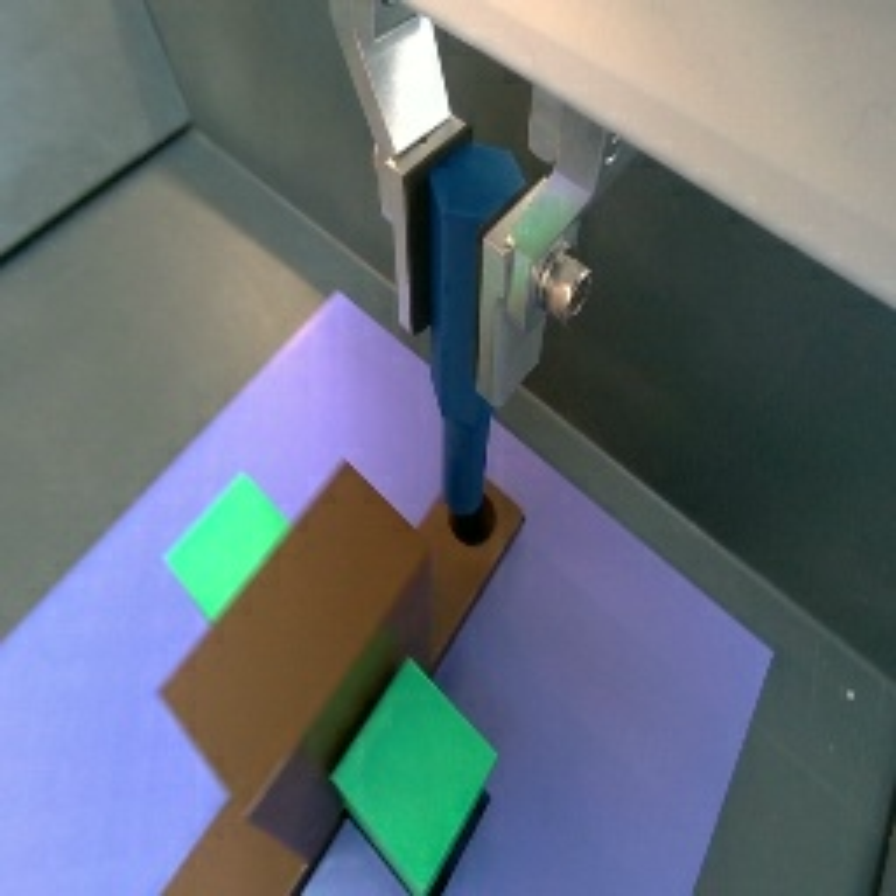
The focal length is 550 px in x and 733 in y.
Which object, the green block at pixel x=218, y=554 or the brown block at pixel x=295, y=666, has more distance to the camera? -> green block
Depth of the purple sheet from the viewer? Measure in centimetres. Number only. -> 19.8
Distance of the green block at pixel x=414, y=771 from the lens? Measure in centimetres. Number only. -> 13.6
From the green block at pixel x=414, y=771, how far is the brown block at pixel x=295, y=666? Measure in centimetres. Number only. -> 3.8
